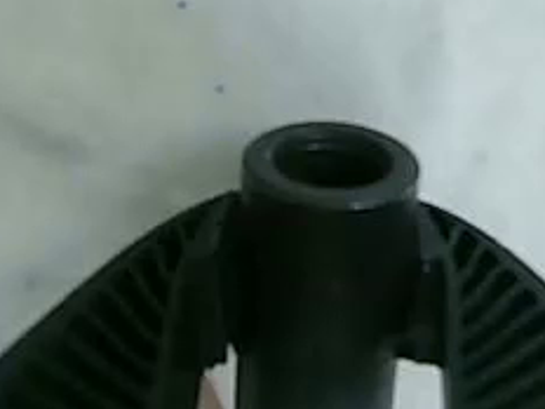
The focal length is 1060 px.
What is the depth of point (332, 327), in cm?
11.5
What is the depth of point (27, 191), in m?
0.13
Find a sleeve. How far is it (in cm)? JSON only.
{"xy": [325, 337], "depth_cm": 11.6}
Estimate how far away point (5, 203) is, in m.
0.13
